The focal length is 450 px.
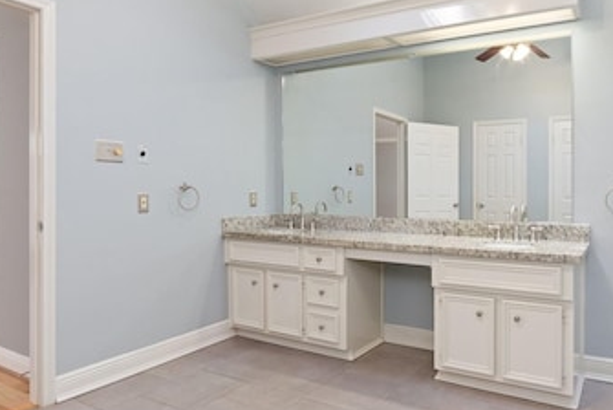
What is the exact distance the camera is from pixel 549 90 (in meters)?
2.56

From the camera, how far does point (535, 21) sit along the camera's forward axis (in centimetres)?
244

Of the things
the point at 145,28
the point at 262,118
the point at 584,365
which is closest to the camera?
the point at 584,365

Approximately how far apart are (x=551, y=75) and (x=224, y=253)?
8.47ft

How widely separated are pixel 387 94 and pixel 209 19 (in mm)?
1367

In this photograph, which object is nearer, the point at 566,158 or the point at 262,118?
the point at 566,158

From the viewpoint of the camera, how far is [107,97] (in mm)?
2863

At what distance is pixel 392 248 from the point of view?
263 cm

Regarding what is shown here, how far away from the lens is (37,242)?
267cm

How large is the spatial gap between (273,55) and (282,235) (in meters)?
1.39

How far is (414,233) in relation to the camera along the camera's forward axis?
3.11 m

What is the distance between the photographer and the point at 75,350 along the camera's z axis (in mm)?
2775

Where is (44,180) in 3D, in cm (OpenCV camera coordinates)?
(-132, -13, 264)

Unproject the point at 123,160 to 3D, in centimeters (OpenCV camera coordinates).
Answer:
(-105, -27, 295)

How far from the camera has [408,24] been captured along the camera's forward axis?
9.11 ft

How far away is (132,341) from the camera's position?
301 centimetres

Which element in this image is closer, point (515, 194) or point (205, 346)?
point (515, 194)

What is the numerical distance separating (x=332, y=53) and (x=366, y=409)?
2417 millimetres

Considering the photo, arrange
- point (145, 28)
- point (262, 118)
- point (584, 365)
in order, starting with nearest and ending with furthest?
point (584, 365)
point (145, 28)
point (262, 118)

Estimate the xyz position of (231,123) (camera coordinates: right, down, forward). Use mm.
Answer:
(-519, -616, 3546)

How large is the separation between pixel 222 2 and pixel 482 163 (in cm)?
222

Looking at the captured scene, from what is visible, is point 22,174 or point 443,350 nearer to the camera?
point 443,350

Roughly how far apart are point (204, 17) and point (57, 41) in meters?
1.01
